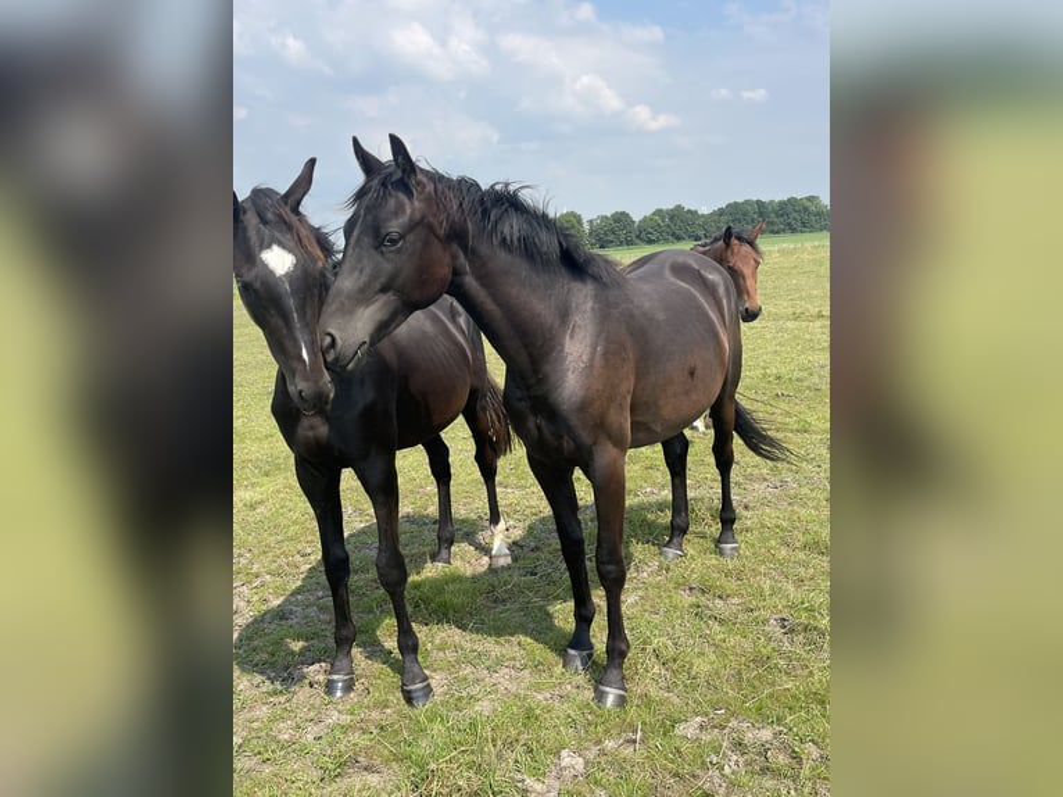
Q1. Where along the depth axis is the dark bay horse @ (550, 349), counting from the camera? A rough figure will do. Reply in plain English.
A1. Along the camera's viewing axis, the dark bay horse @ (550, 349) is 2.5 m out.

